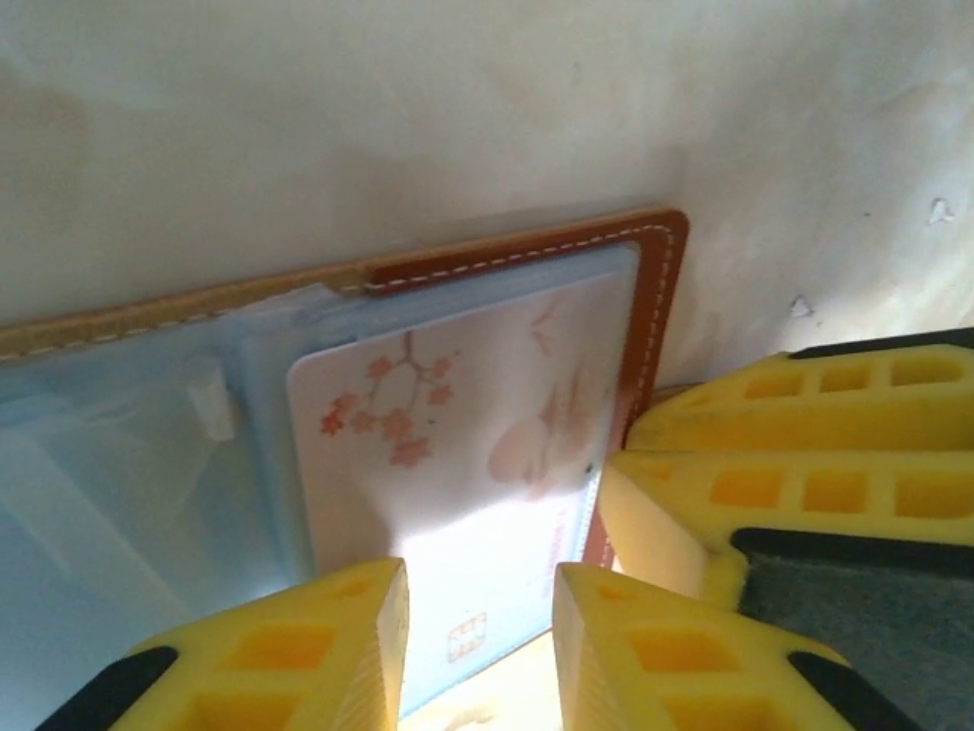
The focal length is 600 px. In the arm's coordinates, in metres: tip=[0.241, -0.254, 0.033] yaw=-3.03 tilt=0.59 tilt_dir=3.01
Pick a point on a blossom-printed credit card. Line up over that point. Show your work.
Blossom-printed credit card: pixel (451, 434)
Spot straight below the gripper: (439, 532)
Offset right in the image ≈ 0.003 m
Offset up in the image ≈ 0.021 m
Image right, in the arm's axes = (cos(yaw), sin(yaw)) = (cos(-3.03), sin(-3.03)) = (-0.994, -0.111)
Image up, in the arm's axes = (-sin(yaw), cos(yaw)) = (0.111, -0.994)
Move = offset right × image right + offset up × image up = 0.003 × (-0.994, -0.111) + 0.021 × (0.111, -0.994) = (-0.001, -0.021) m
Goal = tip + move = (0.241, -0.254) + (-0.001, -0.021) = (0.240, -0.275) m
Distance to move = √((-0.001)² + (-0.021)²) = 0.021 m
Already lined up (within 0.02 m)? 0.021 ≥ 0.02, so no
